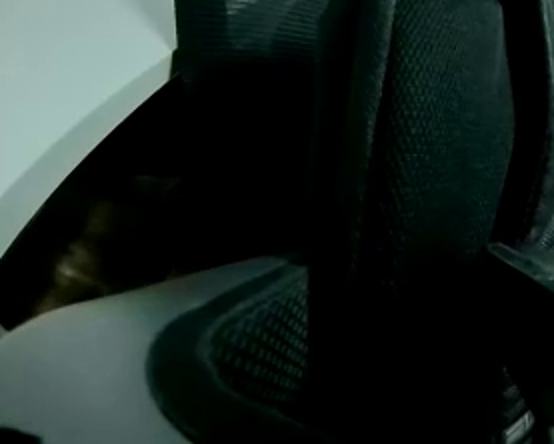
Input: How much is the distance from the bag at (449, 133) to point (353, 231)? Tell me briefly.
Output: Approximately 3.8 cm.
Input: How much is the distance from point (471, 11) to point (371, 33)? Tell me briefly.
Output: Approximately 3.6 cm.
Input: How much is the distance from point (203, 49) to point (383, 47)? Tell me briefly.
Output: Approximately 17.6 cm.
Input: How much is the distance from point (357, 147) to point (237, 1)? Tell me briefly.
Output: Approximately 19.1 cm.
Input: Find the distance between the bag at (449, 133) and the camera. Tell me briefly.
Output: Approximately 7.2 cm.
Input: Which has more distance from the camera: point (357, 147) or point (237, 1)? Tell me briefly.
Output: Point (237, 1), I'd say.
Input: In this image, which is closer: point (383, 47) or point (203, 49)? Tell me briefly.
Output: point (383, 47)
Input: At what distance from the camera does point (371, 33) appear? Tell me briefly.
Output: Somewhere near 6.6 cm.
